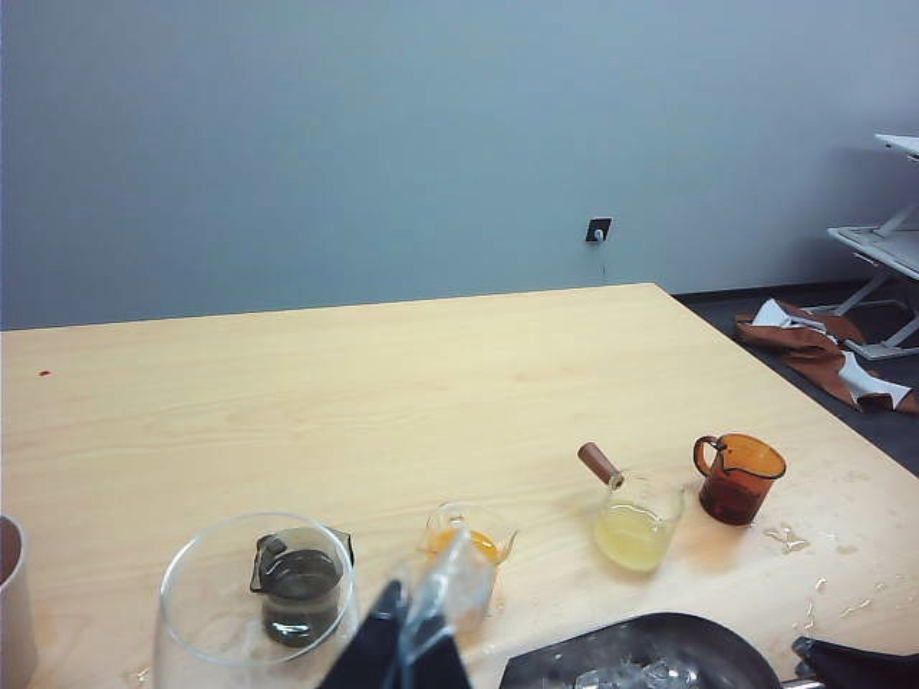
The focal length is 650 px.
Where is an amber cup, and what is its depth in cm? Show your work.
Pixel: (740, 478)
Edge pixels: (704, 510), (753, 438)
Size in the image = sqrt((753 - 704)^2 + (510 - 438)^2) = 87 px
Real size: about 7.9 cm
Depth = focal length * real size / size in the image = 650 * 7.9 / 87 = 59.0 cm
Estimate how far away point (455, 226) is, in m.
2.153
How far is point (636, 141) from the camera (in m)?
2.299
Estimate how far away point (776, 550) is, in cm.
56.5
